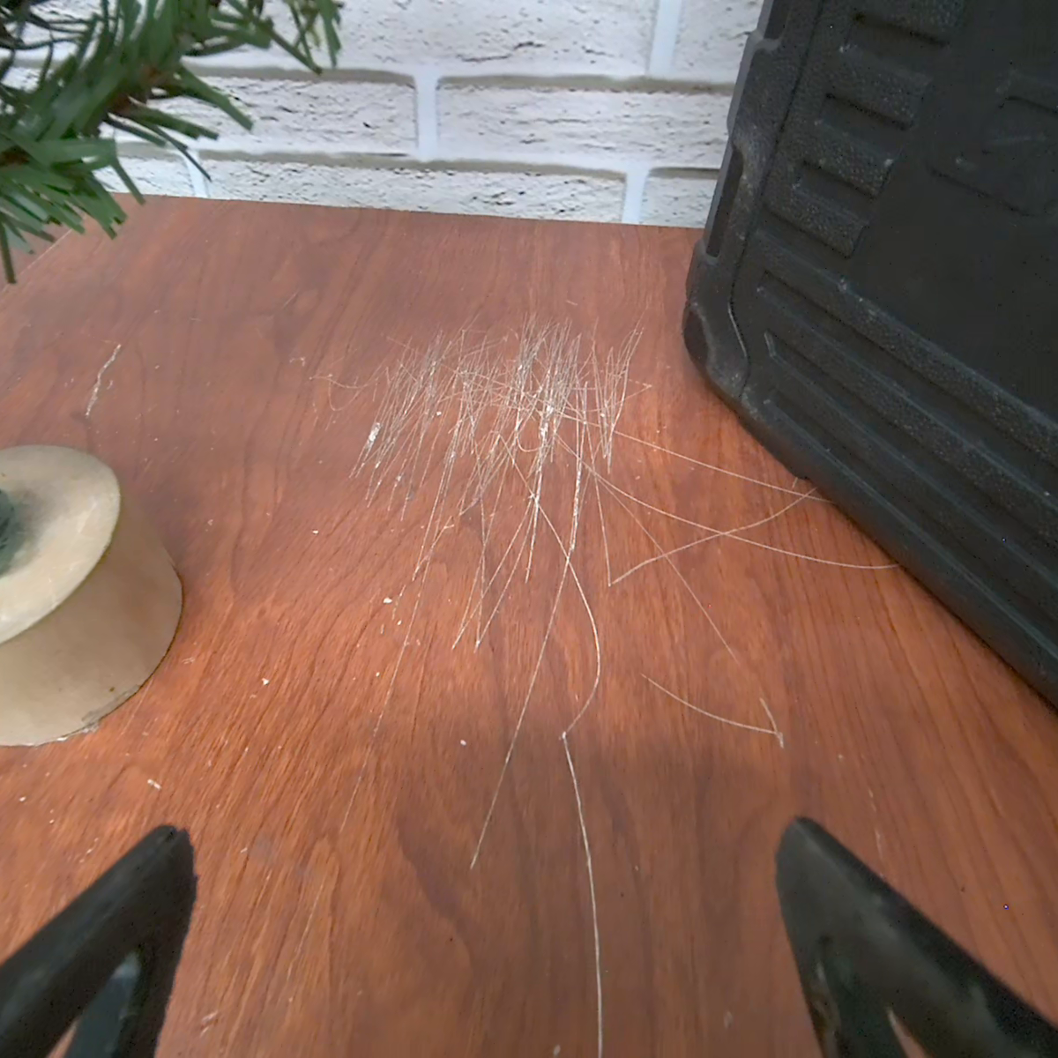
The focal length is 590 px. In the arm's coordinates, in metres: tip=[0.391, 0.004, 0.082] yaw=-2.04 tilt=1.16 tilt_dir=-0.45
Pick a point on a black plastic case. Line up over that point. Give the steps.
Black plastic case: pixel (1044, 368)
Spot straight below the gripper: (499, 929)
Gap right in the image ≈ 0.138 m
Gap up in the image ≈ 0.100 m
Image right, in the arm's axes = (cos(yaw), sin(yaw)) = (cos(-2.04), sin(-2.04)) = (-0.452, -0.892)
Image up, in the arm's axes = (-sin(yaw), cos(yaw)) = (0.892, -0.452)
Move = gap right × image right + gap up × image up = 0.138 × (-0.452, -0.892) + 0.100 × (0.892, -0.452) = (0.027, -0.168) m
Target = tip + move = (0.391, 0.004) + (0.027, -0.168) = (0.418, -0.164) m
Distance to move = √(0.027² + (-0.168)²) = 0.170 m
Lined up to begin with (within 0.02 m)? 0.170 ≥ 0.02, so no
